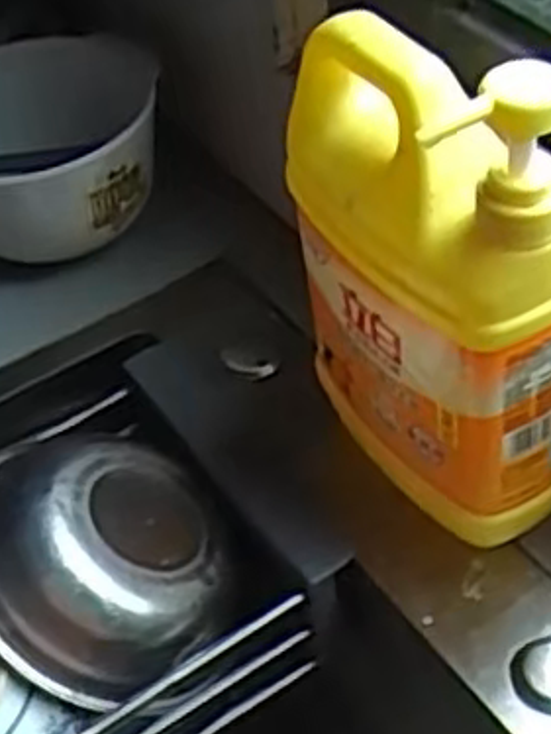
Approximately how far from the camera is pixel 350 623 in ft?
1.98

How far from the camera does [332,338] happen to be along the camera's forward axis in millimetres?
548

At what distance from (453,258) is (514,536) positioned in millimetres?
176

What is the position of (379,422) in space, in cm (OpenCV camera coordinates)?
(4.8, 2.6, 53.5)

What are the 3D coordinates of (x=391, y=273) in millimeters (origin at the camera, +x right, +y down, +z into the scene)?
(45, -36, 452)

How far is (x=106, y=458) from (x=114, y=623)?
0.280 ft

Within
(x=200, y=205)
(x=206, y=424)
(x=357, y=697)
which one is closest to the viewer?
(x=206, y=424)

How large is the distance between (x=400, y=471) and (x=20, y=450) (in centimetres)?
21.9

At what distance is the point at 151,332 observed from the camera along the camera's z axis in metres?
0.68

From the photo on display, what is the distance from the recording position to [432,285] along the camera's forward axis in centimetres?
43.7

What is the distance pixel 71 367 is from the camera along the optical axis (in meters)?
0.67

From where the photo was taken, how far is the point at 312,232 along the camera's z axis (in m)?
0.51

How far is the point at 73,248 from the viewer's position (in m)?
0.71

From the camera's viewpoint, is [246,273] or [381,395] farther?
[246,273]

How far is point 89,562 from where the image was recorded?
54.9 centimetres

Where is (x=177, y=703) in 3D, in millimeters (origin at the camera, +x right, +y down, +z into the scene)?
(-47, 163, 558)

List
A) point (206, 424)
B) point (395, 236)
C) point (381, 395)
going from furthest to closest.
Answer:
point (206, 424) → point (381, 395) → point (395, 236)

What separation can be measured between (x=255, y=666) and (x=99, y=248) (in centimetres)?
28.1

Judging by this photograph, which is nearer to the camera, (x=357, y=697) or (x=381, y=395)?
(x=381, y=395)

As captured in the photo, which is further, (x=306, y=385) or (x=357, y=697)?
(x=357, y=697)

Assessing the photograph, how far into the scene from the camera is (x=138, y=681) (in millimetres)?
554

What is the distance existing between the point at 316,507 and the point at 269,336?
118mm

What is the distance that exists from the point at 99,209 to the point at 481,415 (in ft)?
1.01
